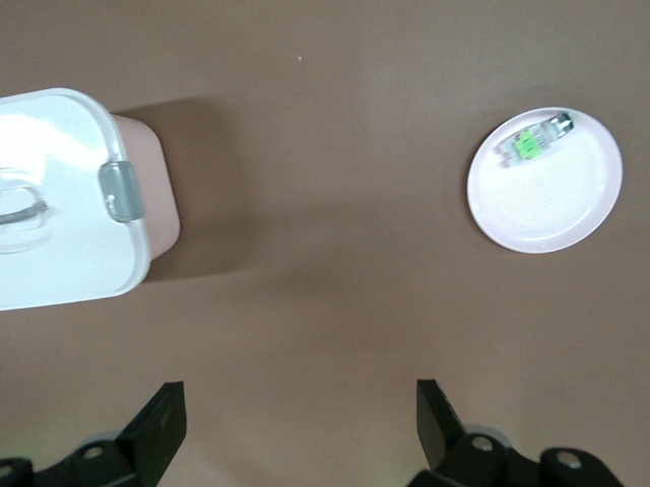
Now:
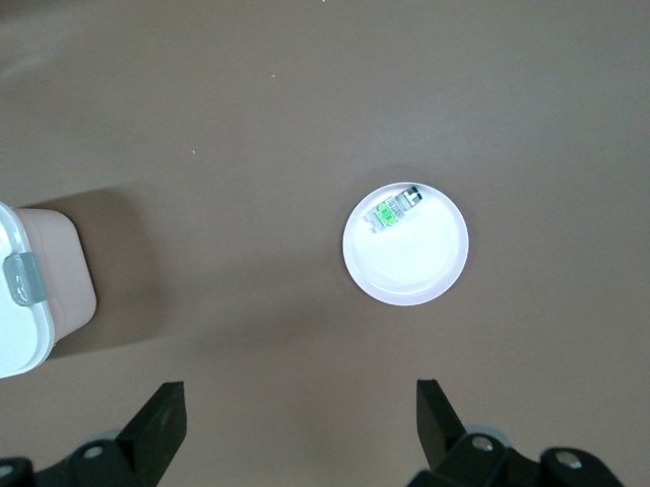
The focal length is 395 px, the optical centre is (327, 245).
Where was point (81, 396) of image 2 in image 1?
[160, 324]
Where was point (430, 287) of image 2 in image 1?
[563, 234]
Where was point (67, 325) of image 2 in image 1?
[156, 247]
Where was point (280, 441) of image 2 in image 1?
[368, 387]
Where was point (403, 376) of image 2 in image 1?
[514, 331]
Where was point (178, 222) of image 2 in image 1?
[275, 142]
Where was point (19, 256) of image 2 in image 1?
[117, 164]
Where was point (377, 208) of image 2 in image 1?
[517, 137]
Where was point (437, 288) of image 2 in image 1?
[572, 235]
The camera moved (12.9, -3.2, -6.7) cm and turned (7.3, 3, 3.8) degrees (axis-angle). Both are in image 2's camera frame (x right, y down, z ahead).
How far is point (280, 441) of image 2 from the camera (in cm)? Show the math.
Match in image 1: (368, 387)
Lens distortion: small
Without the rotation = (368, 387) rotated by (-7.3, -3, -3.8) degrees = (360, 443)
Shift in x = 360 - 280 = 80 px
Pixels from centre = 360 - 327 = 33 px
Depth = (focal length * move right - pixels from centre * move ahead) / shift = (395 * 12.9 - 33 * (-6.7)) / 80 = (5095.5 - (-221.1)) / 80 = 5316.6 / 80 = 66.5 cm
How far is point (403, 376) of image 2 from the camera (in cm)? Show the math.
Match in image 1: (514, 331)
Lens distortion: small
Without the rotation = (514, 331) rotated by (-7.3, -3, -3.8) degrees = (502, 370)
Shift in x = 502 - 403 = 99 px
Pixels from centre = 502 - 327 = 175 px
Depth = (focal length * move right - pixels from centre * move ahead) / shift = (395 * 12.9 - 175 * (-6.7)) / 99 = (5095.5 - (-1172.5)) / 99 = 6268 / 99 = 63.3 cm
